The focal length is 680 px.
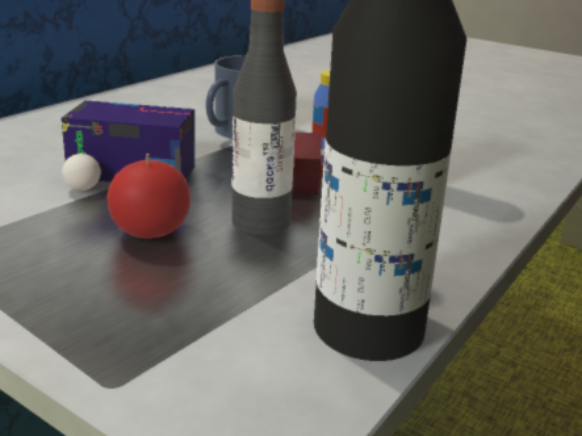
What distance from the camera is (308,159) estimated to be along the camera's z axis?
74.5 centimetres

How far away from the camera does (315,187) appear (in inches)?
29.90

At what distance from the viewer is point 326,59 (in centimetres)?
134.0

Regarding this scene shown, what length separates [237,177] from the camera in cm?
65.9

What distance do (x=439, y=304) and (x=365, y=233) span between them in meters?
0.150

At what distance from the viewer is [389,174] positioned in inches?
17.37

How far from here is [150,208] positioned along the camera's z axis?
0.616 metres

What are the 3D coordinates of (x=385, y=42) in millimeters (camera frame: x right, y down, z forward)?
(57, -106, 406)

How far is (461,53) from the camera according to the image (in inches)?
16.75

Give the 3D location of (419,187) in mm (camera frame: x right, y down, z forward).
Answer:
(85, -20, 449)

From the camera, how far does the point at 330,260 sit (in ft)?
1.616

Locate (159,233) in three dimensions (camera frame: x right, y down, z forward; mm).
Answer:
(-121, 14, 636)

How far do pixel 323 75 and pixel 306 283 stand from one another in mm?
353

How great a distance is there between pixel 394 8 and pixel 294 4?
3.936ft

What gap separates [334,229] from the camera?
479mm
